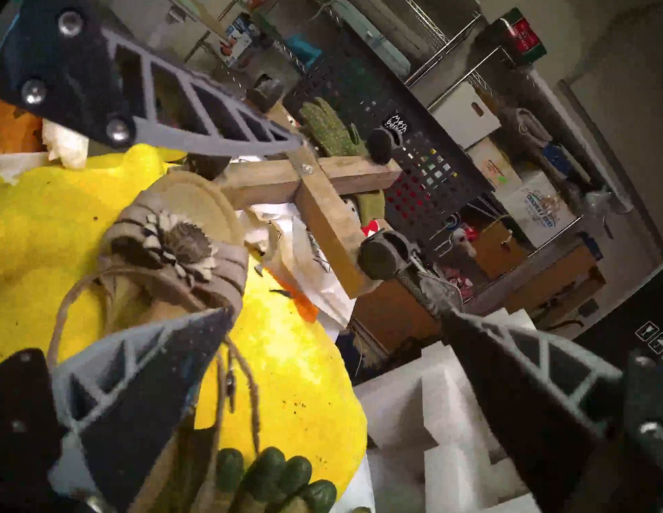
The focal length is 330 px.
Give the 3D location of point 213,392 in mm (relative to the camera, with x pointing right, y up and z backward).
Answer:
(-78, -90, -217)

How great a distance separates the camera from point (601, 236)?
226.4 cm

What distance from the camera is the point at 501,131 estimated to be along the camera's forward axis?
1.931 m

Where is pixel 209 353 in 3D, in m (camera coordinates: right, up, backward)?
(-0.037, -0.030, -0.101)

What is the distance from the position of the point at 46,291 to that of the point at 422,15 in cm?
233.4

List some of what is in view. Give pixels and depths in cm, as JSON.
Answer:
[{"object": "brown-and-cream flower ornament", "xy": [178, 244], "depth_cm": 20.3}, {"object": "yellow cloth", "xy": [292, 364], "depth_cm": 30.4}]

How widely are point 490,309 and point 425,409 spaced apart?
5.666 ft

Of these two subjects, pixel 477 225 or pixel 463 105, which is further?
pixel 477 225

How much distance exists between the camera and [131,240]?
187mm

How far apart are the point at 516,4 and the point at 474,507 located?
2.708 m

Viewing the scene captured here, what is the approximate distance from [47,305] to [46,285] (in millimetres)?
11

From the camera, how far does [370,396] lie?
1.187 m

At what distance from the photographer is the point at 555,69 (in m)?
1.917

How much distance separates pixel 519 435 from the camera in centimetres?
7.3

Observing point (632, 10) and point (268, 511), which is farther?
point (632, 10)

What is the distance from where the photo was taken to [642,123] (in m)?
1.890

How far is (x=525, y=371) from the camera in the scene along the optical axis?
0.236 feet

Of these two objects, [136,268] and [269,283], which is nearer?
[136,268]
